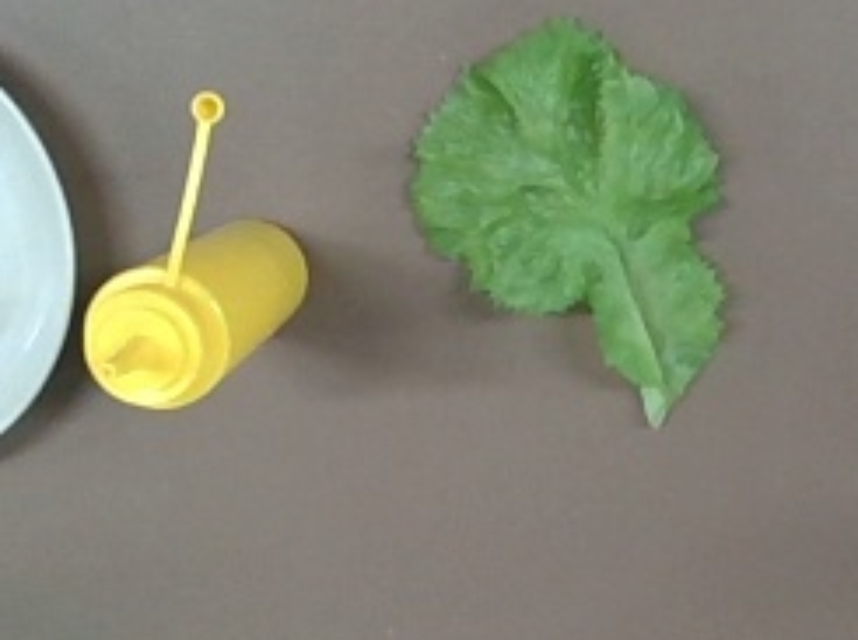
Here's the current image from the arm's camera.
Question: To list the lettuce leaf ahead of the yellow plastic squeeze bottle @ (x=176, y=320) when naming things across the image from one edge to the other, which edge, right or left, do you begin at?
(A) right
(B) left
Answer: (A) right

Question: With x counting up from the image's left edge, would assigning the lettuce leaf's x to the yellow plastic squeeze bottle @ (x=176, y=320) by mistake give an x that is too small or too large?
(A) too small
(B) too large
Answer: (B) too large

